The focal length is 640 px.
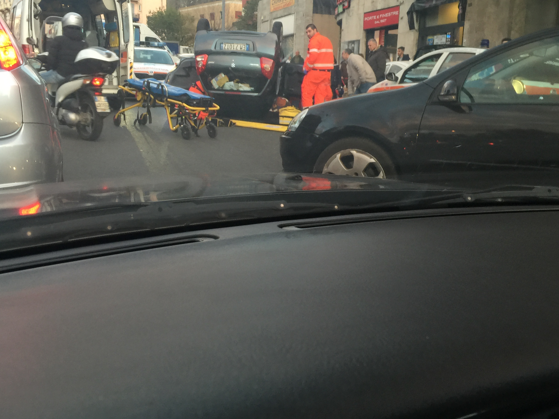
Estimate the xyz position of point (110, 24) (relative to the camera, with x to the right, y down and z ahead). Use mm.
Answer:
(-4241, -4645, 15978)

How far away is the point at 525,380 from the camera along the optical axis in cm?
119

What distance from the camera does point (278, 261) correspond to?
1.64m

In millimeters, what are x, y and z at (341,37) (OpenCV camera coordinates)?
(3256, -9003, 33796)

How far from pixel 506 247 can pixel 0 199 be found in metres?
1.63

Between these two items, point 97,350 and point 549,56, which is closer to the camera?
point 97,350

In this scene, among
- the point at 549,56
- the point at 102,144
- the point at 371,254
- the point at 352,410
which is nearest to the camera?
the point at 352,410

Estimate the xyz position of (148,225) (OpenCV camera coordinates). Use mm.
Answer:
(-379, 46, 1858)

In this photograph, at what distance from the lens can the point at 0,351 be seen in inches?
43.3

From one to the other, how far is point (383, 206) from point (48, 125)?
245 centimetres

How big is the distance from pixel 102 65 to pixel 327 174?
671cm

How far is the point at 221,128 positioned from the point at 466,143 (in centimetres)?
787

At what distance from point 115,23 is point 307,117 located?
1147 cm

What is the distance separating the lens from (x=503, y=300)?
4.79 ft

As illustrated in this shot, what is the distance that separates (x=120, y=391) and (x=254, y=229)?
0.98 meters

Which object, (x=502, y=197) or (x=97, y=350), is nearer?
(x=97, y=350)

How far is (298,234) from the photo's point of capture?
1.91 m

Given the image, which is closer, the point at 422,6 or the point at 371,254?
the point at 371,254

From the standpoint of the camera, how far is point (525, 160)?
4635mm

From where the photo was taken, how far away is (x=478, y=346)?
1.26 m

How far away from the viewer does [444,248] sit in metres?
1.83

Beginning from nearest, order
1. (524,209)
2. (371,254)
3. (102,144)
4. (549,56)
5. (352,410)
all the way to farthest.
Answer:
(352,410), (371,254), (524,209), (549,56), (102,144)

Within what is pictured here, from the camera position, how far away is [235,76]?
39.4ft
